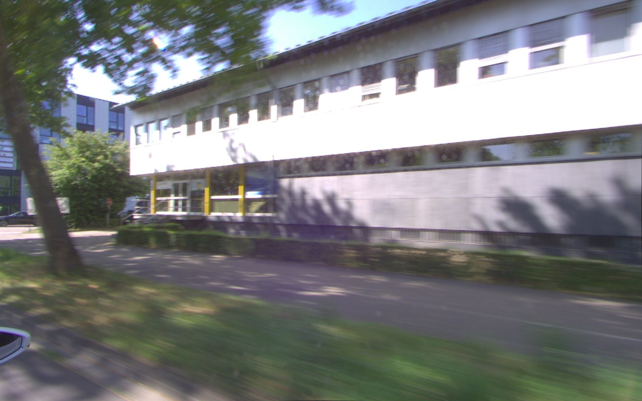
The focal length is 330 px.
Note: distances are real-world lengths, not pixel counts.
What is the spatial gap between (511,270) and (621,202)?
229 inches

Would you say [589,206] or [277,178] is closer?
[589,206]

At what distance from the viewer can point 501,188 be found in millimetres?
11310

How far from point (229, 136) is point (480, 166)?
42.0 ft

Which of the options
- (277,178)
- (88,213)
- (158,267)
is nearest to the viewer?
(158,267)

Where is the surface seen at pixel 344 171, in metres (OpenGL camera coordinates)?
(1.05, 1.53, -14.74)

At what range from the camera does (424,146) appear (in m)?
12.5

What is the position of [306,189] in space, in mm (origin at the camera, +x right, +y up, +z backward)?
(-715, 796, -15839)

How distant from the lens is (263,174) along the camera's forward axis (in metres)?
17.9

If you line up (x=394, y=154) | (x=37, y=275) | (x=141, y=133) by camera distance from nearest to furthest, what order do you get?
(x=37, y=275), (x=394, y=154), (x=141, y=133)

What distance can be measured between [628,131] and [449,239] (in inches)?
239

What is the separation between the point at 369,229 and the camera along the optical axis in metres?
14.1

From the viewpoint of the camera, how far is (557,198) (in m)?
10.4

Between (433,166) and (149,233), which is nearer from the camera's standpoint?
(433,166)

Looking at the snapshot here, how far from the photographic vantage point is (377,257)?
27.8 feet

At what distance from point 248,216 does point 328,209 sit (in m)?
5.18

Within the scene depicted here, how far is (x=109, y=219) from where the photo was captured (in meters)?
27.8

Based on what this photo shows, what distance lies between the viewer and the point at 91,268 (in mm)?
6668

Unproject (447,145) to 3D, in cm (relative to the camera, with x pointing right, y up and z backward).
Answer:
(464, 217, -1211)

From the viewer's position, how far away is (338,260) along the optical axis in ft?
29.8

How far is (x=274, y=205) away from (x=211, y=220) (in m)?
4.04

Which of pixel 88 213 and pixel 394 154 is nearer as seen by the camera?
pixel 394 154

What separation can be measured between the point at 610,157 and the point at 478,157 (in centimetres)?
359
